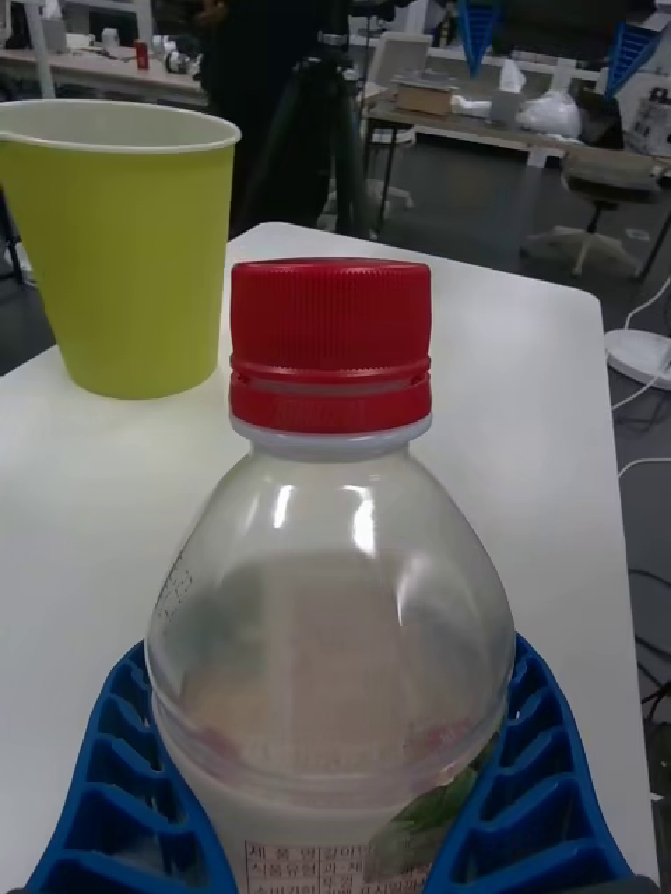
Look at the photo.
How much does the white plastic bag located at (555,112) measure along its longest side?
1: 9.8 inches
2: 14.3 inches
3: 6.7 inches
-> 1
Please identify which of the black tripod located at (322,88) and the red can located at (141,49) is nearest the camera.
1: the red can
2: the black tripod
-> 2
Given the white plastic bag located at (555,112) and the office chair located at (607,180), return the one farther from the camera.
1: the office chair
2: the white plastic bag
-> 1
